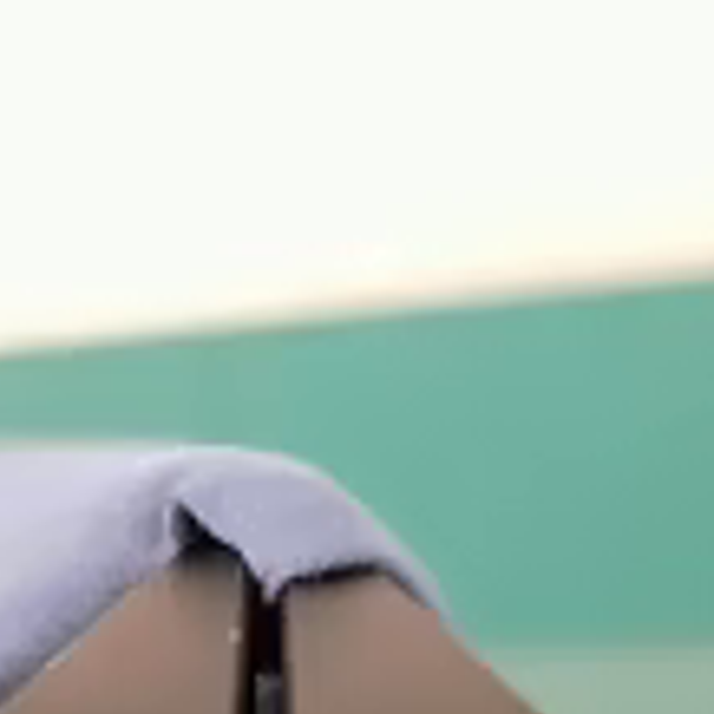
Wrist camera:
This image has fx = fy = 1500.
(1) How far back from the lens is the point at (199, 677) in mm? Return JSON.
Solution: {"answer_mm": 123}
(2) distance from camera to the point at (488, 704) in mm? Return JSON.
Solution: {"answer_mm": 120}
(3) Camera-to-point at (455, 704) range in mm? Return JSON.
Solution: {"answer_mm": 120}
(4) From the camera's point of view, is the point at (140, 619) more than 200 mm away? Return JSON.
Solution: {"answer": false}
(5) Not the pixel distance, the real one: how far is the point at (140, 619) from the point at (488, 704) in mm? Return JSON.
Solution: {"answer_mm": 32}
